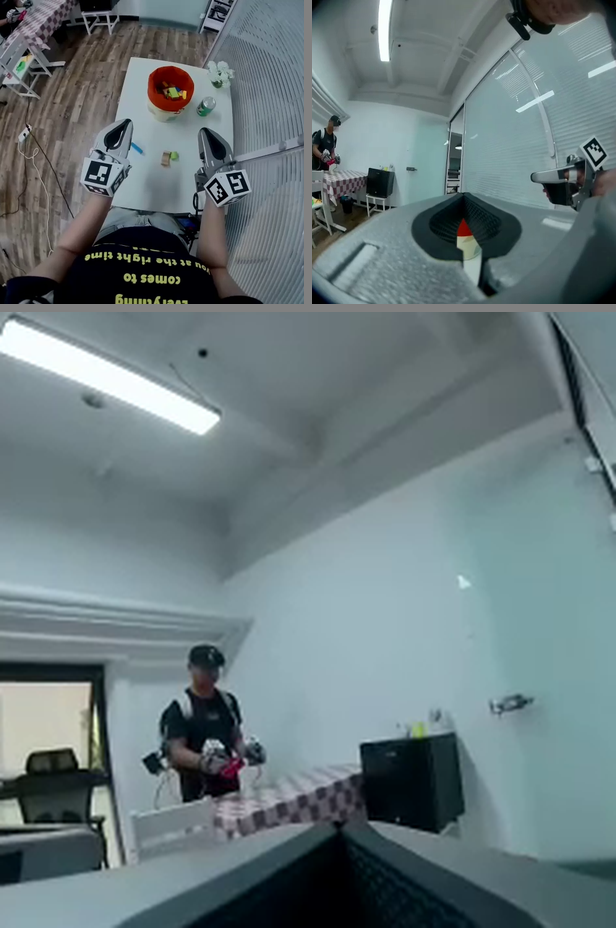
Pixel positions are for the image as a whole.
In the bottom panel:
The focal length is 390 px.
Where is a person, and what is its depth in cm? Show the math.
Position in the image: (199, 728)
Edge pixels: (160, 741), (239, 708)
Span in pixels = √((239 − 160)² + (741 − 708)²) = 86 px
Real span ≈ 51.4 cm
Distance = focal length × real span ÷ span in pixels = 390 × 51.4 ÷ 86 = 233.1 cm
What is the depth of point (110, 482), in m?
2.96
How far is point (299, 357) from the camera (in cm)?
245.8
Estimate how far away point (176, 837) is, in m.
1.49
